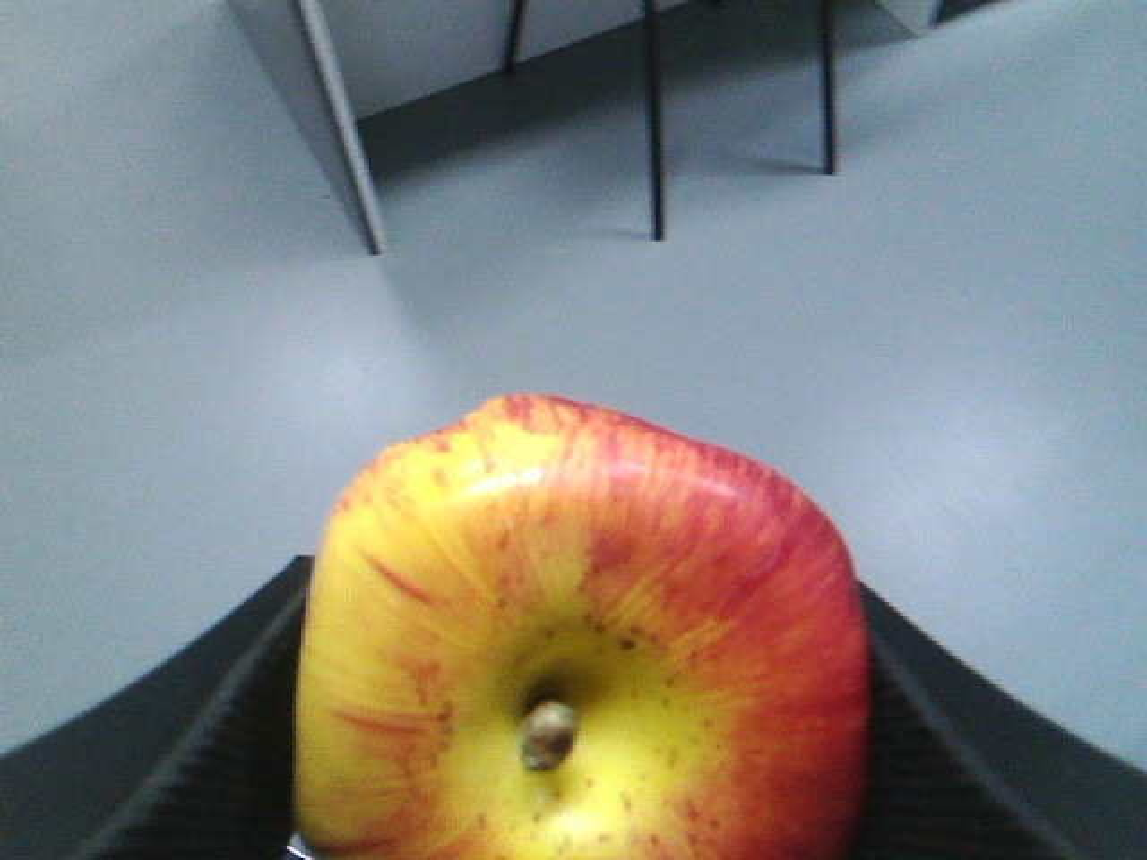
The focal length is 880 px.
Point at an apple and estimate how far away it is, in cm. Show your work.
Location: (586, 635)
Endpoints: (305, 627), (866, 627)
Size in pixels = 866 − 305 = 561 px
Physical size ≈ 6.7 cm
Distance from the camera = focal length × physical size / size in pixels = 880 × 6.7 / 561 = 10.5 cm
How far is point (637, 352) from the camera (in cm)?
140.3
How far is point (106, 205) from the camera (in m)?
1.559
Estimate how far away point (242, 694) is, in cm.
9.3
